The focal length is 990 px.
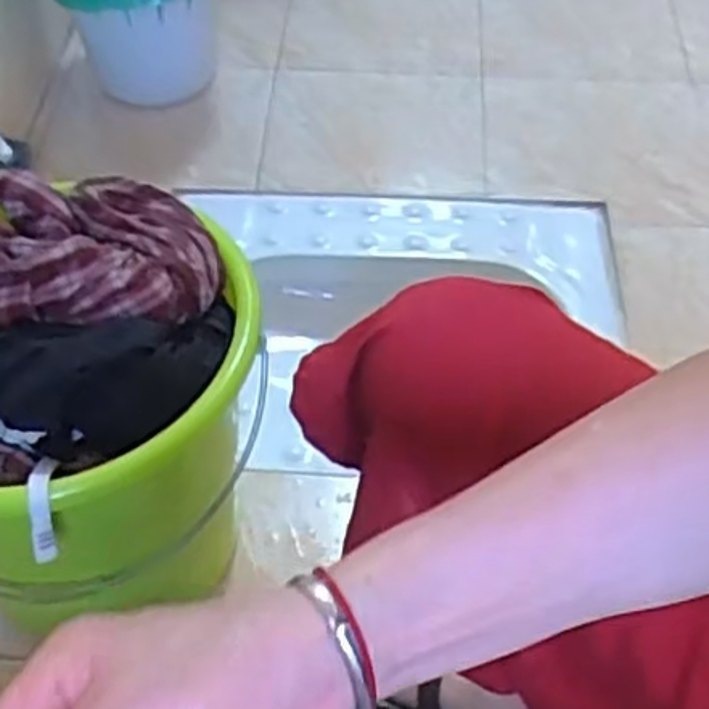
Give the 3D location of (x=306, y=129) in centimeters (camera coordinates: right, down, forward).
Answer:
(-6.4, -30.0, 131.9)

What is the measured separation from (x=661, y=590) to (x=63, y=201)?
0.545 meters

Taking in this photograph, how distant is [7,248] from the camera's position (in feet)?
2.209

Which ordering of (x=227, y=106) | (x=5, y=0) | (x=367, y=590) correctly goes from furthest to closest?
(x=227, y=106), (x=5, y=0), (x=367, y=590)

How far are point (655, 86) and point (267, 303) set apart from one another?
2.117 feet

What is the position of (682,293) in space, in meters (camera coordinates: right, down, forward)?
(0.387, -0.072, 1.164)

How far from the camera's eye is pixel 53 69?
1322 millimetres

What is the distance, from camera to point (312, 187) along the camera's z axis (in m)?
1.269

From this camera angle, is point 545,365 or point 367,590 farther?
point 545,365

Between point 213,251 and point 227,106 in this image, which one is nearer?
point 213,251

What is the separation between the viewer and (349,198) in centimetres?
125.4

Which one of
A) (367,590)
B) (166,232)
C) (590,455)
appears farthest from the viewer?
(166,232)

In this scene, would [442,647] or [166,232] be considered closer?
[442,647]

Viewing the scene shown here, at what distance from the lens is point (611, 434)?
348 millimetres

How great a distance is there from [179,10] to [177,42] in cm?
6.7

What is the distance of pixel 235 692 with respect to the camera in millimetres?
288

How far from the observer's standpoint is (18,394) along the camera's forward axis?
0.641m

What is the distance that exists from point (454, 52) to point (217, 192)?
0.422 metres

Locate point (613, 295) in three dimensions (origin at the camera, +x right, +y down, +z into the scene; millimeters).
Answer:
(304, -70, 1158)

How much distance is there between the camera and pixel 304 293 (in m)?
1.239

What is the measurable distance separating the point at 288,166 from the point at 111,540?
66.3cm

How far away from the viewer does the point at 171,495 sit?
0.748 metres

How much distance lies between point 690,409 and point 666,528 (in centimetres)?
4.3
